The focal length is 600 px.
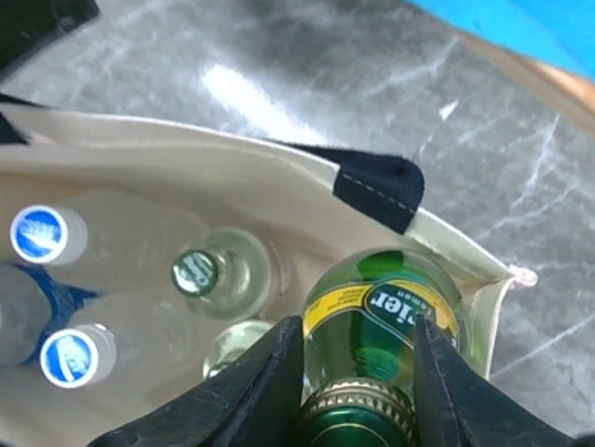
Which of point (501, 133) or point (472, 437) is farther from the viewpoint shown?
point (501, 133)

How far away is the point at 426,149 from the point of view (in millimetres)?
503

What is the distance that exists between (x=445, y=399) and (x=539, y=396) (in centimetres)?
43.6

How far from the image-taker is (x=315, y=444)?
115 mm

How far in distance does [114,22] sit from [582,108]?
0.404 metres

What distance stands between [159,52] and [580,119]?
14.29 inches

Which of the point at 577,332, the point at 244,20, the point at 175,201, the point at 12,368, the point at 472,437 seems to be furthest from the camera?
the point at 244,20

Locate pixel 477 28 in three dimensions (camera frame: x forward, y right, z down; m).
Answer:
(0.448, 0.136, -0.149)

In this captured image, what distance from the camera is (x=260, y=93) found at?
53.0cm

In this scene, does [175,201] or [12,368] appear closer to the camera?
[12,368]

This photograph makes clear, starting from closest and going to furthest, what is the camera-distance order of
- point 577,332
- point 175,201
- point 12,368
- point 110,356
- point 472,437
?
1. point 472,437
2. point 110,356
3. point 12,368
4. point 175,201
5. point 577,332

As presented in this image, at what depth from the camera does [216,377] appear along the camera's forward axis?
0.104 m

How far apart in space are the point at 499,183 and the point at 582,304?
0.123 meters

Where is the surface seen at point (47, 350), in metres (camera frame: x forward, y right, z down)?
(0.317, -0.125, 0.065)

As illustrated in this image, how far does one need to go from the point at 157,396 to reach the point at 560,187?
13.99 inches

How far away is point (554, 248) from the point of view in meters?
0.478

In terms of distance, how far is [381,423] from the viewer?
0.373 feet

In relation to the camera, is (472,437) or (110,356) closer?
(472,437)

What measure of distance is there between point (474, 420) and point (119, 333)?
0.300 meters

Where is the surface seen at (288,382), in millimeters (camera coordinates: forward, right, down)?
(113, -2, 30)

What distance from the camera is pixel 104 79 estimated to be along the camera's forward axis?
55.3 centimetres

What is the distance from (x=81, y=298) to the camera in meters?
0.391

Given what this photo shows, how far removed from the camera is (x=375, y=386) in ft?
0.391
